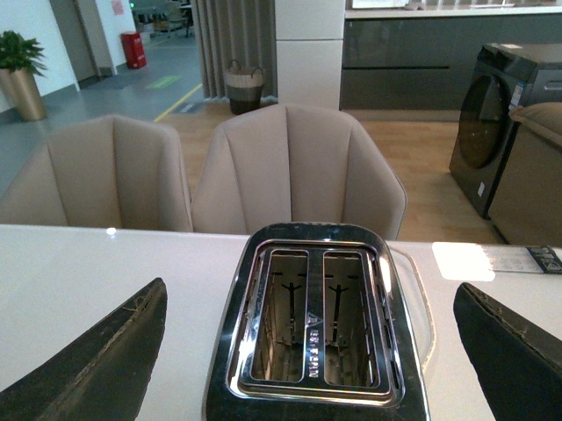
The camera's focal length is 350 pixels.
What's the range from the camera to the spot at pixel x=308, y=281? 32.7 centimetres
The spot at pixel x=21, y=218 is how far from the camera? 80.8 centimetres
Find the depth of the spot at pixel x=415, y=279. 59.6 centimetres
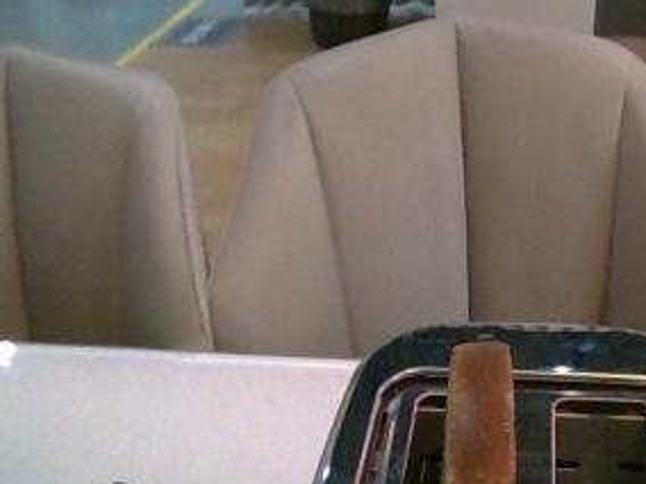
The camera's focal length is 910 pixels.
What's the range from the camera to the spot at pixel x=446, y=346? 38.1 centimetres
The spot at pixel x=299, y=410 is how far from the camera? 67.2 centimetres
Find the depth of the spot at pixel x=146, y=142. 81.3 centimetres
